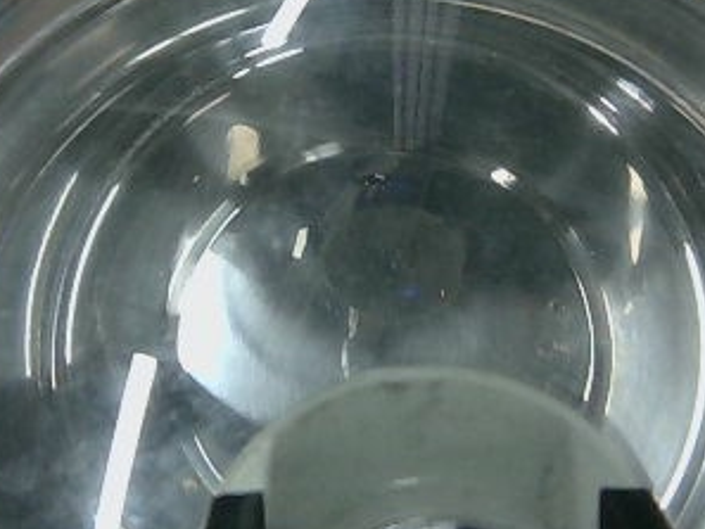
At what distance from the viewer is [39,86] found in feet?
0.684

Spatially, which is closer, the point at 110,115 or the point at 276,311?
the point at 110,115

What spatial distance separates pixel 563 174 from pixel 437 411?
12.2 centimetres

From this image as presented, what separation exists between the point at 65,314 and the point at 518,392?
12.2 centimetres

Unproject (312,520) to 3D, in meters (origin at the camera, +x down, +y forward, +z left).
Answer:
(0.036, 0.158, 0.006)

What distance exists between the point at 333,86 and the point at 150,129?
0.043 metres

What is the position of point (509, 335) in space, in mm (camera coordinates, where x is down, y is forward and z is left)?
(19, 304, -43)

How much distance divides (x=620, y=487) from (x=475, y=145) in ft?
0.408

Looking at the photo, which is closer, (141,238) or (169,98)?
(169,98)

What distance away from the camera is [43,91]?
21.0 centimetres

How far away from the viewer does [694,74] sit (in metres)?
0.229

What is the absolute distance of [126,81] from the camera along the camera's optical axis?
0.221m

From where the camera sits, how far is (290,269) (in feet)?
0.962

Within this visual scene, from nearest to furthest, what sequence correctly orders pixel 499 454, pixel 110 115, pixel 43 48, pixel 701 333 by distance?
pixel 499 454
pixel 43 48
pixel 110 115
pixel 701 333

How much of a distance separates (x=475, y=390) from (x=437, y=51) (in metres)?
0.095

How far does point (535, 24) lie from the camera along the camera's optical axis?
23.2 cm

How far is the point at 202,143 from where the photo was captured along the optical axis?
0.258 meters

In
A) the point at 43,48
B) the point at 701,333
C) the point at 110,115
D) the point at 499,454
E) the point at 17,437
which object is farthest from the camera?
the point at 701,333

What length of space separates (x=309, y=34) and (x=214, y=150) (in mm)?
43

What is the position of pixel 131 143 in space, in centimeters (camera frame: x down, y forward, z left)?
(-2.7, 24.1, 4.9)

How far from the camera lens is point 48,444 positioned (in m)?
0.257

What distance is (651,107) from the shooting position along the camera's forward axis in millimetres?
245

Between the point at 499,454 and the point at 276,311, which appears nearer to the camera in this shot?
the point at 499,454
